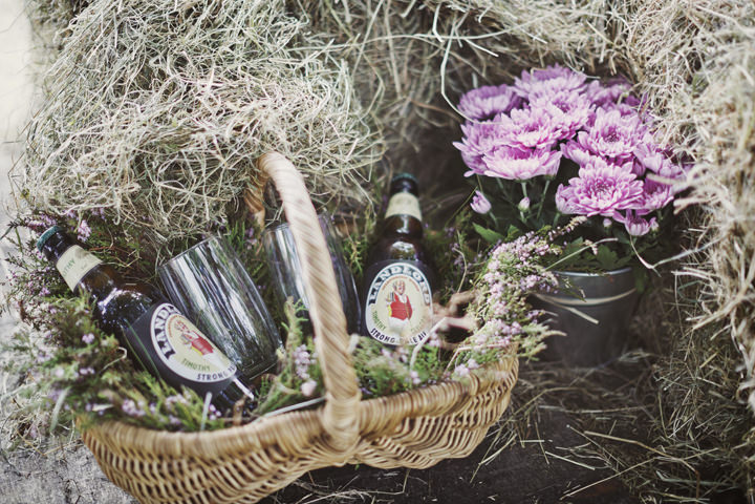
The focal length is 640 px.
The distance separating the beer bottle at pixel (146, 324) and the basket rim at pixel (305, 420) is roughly 189 millimeters.
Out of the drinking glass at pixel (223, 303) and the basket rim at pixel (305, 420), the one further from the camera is the drinking glass.
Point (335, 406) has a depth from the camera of 507 millimeters.
